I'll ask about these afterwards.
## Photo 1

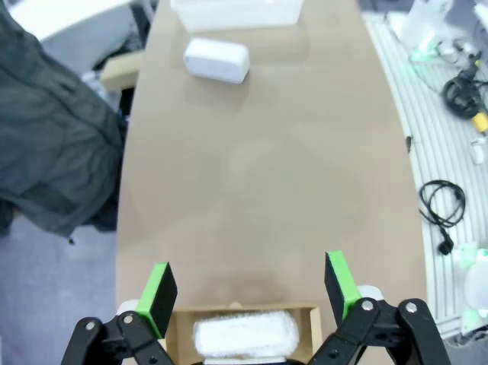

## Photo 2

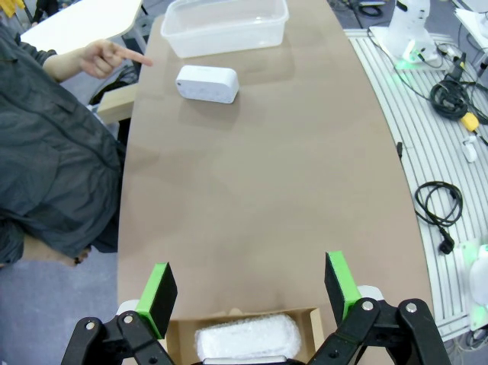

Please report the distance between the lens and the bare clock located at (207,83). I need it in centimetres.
56.9
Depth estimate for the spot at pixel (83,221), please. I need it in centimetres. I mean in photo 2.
58.7
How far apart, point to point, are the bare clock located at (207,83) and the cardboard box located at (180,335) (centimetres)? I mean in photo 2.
51.1
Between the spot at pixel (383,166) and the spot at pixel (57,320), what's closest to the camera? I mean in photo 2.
spot at pixel (383,166)
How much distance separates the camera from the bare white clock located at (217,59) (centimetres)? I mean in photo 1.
52.1
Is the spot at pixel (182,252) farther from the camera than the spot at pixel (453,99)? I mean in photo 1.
no
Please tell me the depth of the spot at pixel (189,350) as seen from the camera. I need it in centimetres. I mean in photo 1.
43.2
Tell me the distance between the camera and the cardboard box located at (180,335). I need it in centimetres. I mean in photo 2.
44.3
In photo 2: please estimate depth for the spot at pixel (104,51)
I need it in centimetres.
45.8
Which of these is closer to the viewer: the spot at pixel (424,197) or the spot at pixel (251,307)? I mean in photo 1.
spot at pixel (251,307)
